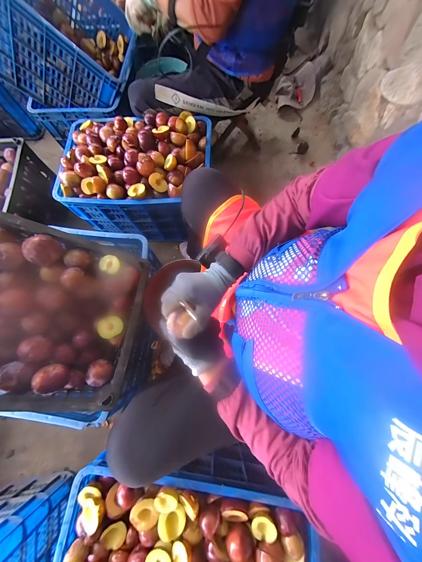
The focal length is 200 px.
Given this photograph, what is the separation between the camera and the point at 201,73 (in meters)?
0.689

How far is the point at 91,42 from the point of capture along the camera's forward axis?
81.6 centimetres

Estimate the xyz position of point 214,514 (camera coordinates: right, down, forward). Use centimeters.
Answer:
(0.8, 50.0, 42.1)

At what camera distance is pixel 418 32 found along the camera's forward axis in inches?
22.40

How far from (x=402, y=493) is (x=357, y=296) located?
124mm

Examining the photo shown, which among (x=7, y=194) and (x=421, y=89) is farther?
(x=7, y=194)

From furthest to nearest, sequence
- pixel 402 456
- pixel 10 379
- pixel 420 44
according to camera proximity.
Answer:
pixel 420 44 → pixel 10 379 → pixel 402 456

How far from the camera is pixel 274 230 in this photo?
1.110 ft

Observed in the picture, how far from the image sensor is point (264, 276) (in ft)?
0.920

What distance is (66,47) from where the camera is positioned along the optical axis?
2.079 feet

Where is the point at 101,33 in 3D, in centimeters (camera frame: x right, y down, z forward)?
(-45.1, -101.9, 81.1)

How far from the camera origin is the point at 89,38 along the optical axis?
81.4cm

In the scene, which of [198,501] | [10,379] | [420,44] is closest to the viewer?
[10,379]

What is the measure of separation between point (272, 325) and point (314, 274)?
0.256 ft

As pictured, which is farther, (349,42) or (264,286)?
(349,42)

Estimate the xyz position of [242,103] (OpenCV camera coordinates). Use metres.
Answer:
(0.124, -0.693, 0.766)

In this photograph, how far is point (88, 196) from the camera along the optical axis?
68.0 centimetres

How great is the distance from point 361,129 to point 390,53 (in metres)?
0.211

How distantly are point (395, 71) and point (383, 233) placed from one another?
0.904 metres

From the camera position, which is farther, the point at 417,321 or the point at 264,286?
the point at 264,286

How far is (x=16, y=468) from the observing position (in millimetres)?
806

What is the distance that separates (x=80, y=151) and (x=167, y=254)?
18.73 inches

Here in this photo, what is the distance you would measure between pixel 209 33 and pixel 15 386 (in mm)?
1011
